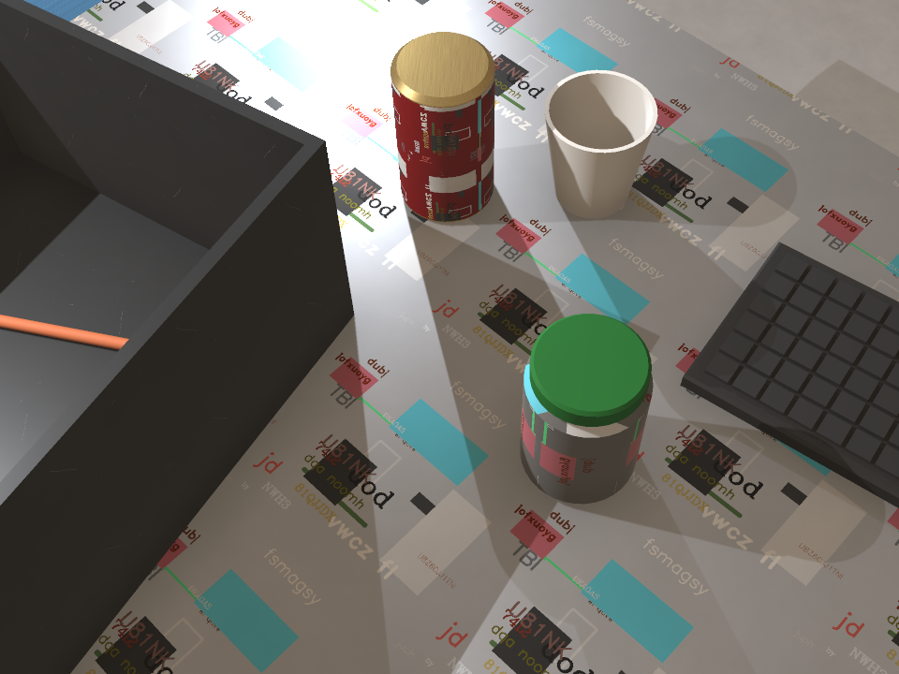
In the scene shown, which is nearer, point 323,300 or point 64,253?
point 323,300

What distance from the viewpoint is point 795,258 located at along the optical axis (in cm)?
77.8

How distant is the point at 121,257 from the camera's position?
810mm

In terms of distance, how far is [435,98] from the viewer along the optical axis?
0.722m

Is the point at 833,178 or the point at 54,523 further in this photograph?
the point at 833,178

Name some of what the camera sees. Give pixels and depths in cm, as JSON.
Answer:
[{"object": "cup", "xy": [597, 124], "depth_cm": 82.0}]

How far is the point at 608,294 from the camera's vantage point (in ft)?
2.582

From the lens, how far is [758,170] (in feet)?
2.764

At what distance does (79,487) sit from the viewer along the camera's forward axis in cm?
57.7

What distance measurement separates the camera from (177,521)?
2.260 ft

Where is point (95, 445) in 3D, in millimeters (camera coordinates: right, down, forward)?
(-173, 53, 574)

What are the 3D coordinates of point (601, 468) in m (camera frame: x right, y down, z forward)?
(0.086, 0.074, 0.661)

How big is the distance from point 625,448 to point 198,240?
1.112 ft

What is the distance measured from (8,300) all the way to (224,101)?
0.243 m

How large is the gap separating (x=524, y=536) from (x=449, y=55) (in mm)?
303

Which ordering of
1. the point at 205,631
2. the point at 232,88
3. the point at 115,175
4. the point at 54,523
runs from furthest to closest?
1. the point at 232,88
2. the point at 115,175
3. the point at 205,631
4. the point at 54,523

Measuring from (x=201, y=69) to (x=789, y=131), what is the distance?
1.472 feet

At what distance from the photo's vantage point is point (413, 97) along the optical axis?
72.6cm
